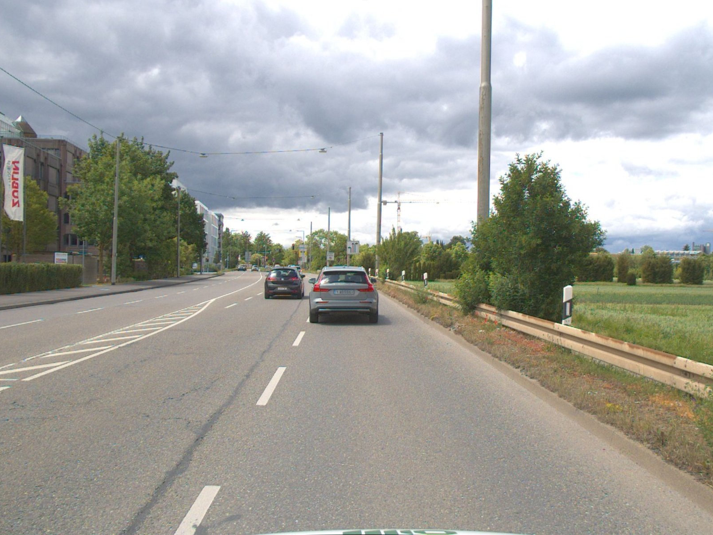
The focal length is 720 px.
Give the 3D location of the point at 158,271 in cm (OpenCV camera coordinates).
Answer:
(-2079, 40, 7566)

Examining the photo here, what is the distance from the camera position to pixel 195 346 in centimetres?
1370

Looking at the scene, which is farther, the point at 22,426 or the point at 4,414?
the point at 4,414

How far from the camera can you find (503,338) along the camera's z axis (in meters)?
12.7

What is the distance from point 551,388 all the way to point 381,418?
233 cm

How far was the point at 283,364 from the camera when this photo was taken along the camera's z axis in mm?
11339

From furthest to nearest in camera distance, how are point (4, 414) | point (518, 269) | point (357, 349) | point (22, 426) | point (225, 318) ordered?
1. point (225, 318)
2. point (518, 269)
3. point (357, 349)
4. point (4, 414)
5. point (22, 426)

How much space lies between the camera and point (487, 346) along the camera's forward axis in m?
12.1

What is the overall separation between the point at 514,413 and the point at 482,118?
11.1m

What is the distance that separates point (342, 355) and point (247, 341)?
2966mm

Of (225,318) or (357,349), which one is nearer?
(357,349)

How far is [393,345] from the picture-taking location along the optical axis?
46.0ft

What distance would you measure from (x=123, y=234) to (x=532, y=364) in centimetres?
4863

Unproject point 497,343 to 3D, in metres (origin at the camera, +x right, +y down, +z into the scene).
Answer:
(2.38, 1.22, 12.08)

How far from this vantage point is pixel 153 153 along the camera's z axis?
7965 cm

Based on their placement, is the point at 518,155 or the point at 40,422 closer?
the point at 40,422

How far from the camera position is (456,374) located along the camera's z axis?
10343 mm

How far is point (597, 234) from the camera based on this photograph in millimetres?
13833

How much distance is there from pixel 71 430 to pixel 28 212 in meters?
47.9

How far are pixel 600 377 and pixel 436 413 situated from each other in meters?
2.33

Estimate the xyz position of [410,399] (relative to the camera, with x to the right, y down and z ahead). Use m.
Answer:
(0.63, 1.46, 8.38)

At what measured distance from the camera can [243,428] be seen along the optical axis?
270 inches

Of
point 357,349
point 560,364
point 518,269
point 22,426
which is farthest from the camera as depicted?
point 518,269
